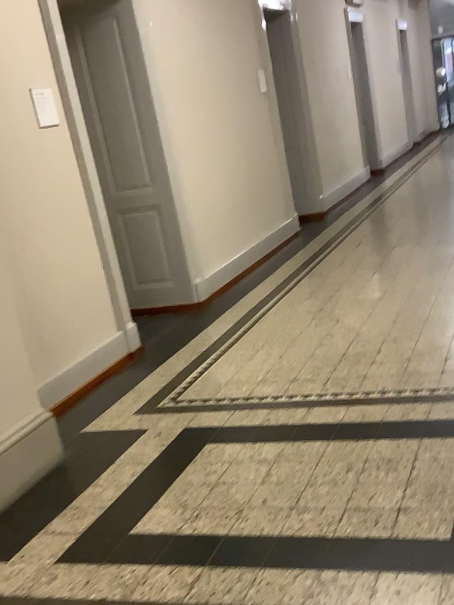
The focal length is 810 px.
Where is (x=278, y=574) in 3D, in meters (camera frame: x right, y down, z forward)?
(0.17, 0.89, 2.59)

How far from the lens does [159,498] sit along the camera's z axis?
3312mm

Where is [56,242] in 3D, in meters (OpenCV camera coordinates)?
(-0.99, -0.34, 4.86)

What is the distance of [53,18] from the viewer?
510 cm

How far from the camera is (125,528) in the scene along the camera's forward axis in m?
3.10

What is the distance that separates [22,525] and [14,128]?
2336 millimetres

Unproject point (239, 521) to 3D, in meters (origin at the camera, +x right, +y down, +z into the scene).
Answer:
(0.05, 0.82, 3.00)

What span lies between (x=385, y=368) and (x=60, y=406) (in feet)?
6.09

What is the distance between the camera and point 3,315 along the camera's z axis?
12.0 feet

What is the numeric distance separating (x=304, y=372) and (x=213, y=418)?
0.66m

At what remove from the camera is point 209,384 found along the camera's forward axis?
461cm

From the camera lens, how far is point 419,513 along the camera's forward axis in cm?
281

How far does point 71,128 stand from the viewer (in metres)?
5.08

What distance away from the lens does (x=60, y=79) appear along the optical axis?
5.06m

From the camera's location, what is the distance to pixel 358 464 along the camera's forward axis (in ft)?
10.8
